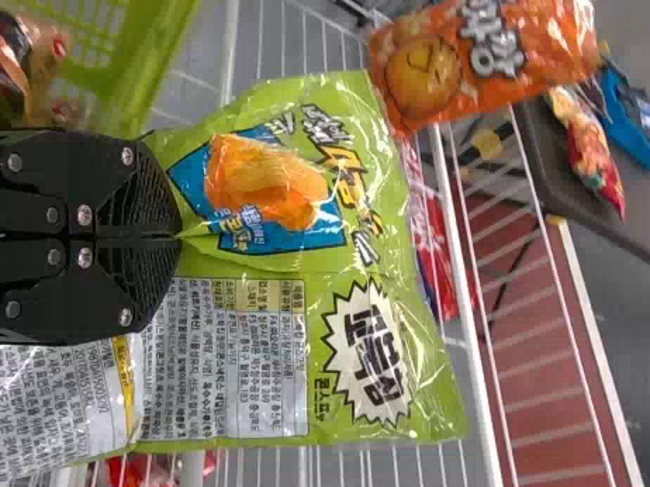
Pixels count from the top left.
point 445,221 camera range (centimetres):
54.5
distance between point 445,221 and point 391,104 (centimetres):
12.6
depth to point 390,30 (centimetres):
55.8
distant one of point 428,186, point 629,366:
point 629,366
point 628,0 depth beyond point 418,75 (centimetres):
119.5
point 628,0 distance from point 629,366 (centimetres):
177.9
